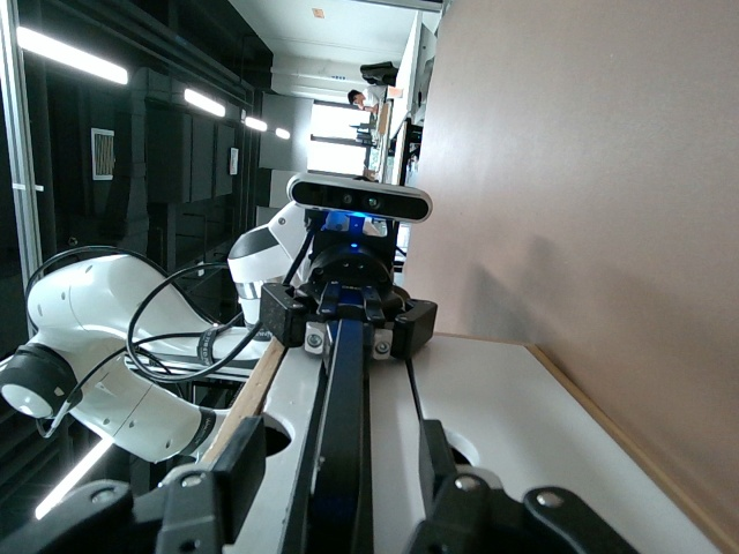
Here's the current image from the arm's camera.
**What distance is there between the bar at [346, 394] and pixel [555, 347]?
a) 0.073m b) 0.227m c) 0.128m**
b

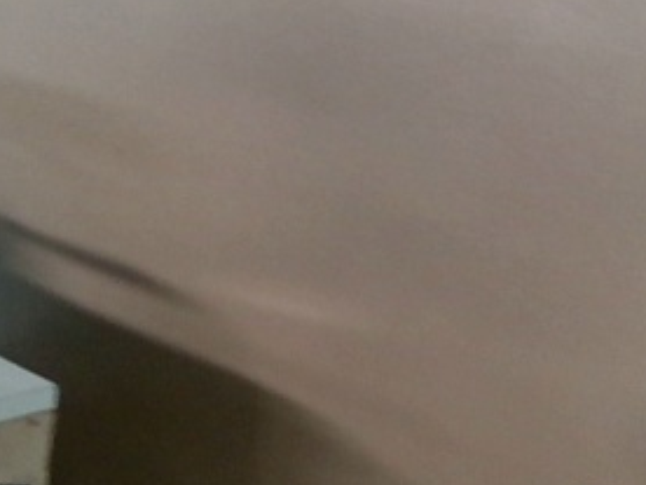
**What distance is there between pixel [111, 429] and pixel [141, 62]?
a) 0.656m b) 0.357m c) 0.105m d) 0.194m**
d

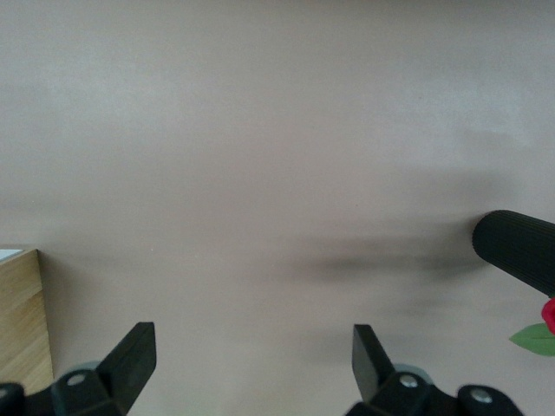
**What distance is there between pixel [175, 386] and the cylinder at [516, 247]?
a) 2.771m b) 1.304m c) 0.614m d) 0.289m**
c

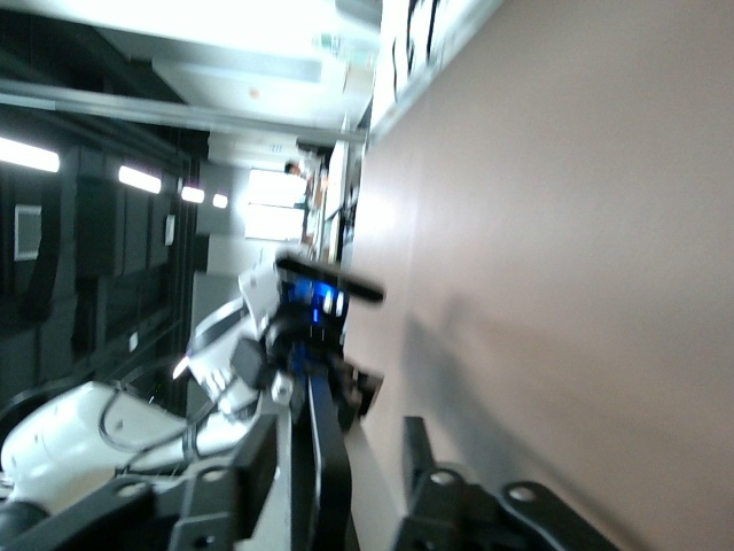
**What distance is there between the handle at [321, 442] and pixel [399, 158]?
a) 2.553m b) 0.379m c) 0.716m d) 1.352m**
c

